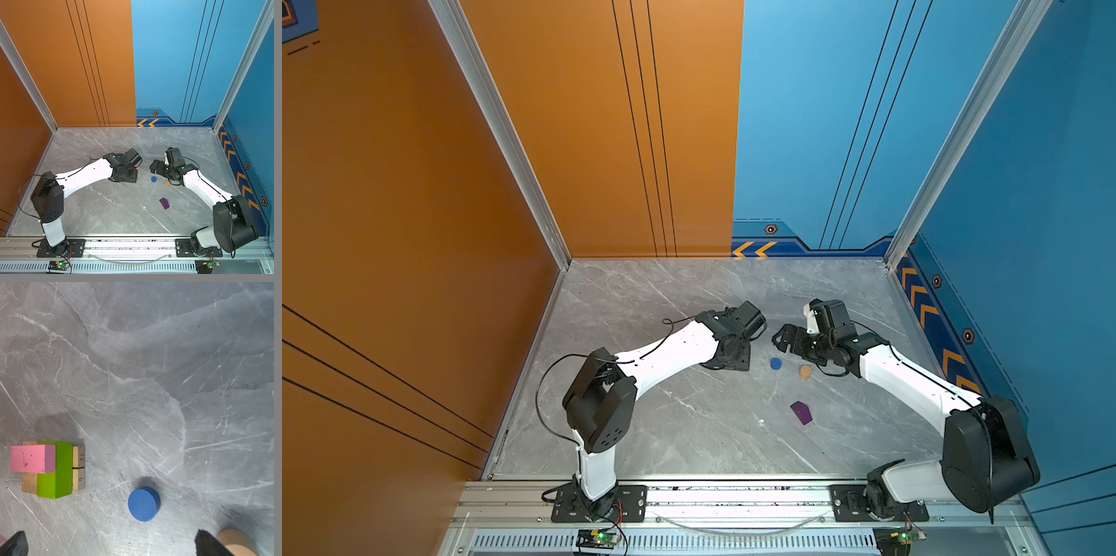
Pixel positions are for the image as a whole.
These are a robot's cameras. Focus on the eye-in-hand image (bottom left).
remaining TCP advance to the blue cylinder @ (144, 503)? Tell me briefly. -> 6.9 cm more.
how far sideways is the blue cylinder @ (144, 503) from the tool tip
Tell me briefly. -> 3.3 cm to the right, more or less.
